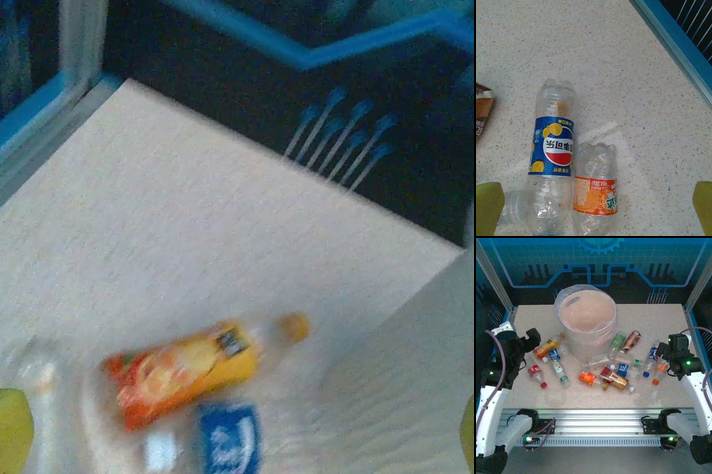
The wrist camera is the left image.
To bring the tool in line with the orange-juice bottle at [185, 372], nudge it left.
Only counting the approach direction, the orange-juice bottle at [185, 372] is forward of the fingertip plane by 8.2 inches.
